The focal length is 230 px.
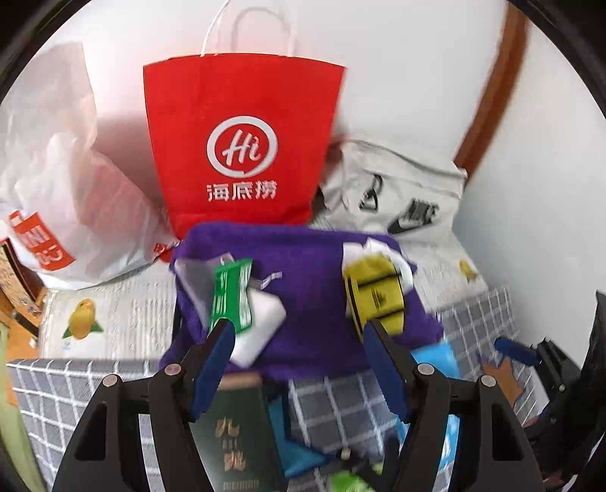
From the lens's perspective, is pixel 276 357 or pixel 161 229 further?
pixel 161 229

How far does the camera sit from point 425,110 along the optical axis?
0.385m

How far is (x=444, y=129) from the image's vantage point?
437 mm

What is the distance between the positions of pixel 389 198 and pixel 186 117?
321mm

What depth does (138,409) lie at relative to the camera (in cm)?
5.8

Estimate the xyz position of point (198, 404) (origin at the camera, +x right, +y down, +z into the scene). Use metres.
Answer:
(-0.034, 0.048, 0.063)

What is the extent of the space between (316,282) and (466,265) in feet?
1.272

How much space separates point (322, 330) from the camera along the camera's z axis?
291mm

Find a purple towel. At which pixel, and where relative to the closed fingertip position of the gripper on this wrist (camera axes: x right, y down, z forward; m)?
(310, 273), offset (0.017, -0.020, 0.211)

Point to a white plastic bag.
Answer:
(64, 182)

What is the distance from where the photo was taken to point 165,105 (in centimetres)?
17.5

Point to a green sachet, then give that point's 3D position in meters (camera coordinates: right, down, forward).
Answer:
(233, 295), at (-0.076, 0.038, 0.261)

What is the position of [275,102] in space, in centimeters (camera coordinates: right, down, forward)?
(-2.6, -17.7, 21.2)

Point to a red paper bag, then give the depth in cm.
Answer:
[242,151], 25.2 cm

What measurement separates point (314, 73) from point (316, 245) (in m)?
0.249

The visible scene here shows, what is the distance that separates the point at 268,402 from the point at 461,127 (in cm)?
74.0

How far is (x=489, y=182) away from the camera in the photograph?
0.464m

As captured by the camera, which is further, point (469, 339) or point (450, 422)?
point (469, 339)

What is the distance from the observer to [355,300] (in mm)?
283

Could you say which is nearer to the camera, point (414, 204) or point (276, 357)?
point (276, 357)

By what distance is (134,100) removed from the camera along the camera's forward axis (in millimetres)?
220
